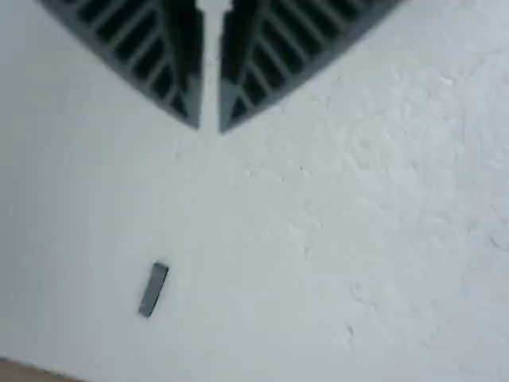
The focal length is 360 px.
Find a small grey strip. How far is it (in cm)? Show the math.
Pixel: (152, 289)
Endpoints: (144, 317), (162, 263)
Size in the image = sqrt((162 - 144)^2 + (317 - 263)^2) = 57 px
Physical size: about 4.7 cm
Depth = focal length * physical size / size in the image = 360 * 4.7 / 57 = 29.7 cm
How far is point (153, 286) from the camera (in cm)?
31.2
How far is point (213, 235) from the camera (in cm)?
32.5
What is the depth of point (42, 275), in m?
0.315
